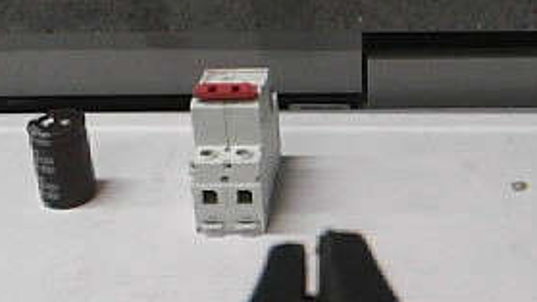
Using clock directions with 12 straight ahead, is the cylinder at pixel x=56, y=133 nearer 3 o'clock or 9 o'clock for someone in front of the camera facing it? 3 o'clock
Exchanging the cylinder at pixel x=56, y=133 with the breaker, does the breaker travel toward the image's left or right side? Left
